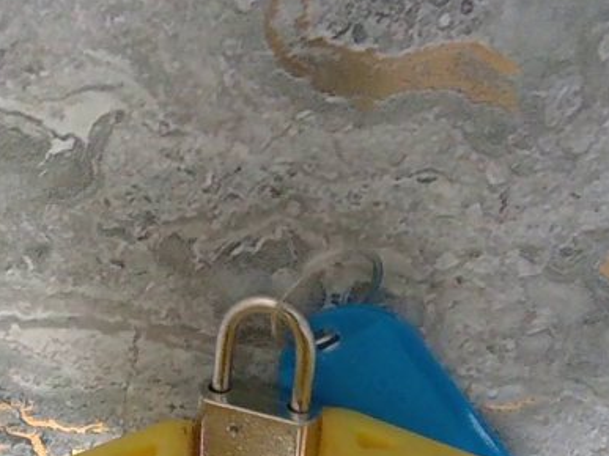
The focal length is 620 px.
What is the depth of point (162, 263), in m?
0.089
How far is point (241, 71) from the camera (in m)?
0.081
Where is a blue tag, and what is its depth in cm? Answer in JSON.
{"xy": [378, 370], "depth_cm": 8.8}
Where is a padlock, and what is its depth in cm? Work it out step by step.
Pixel: (258, 433)
Opposite edges: (200, 401), (319, 415)
Span in pixels = √((319 − 200)² + (415 − 401)²) = 120 px
Physical span ≈ 1.7 cm
Depth = focal length × physical span / span in pixels = 620 × 1.7 / 120 = 8.8 cm
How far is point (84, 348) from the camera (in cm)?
9.3
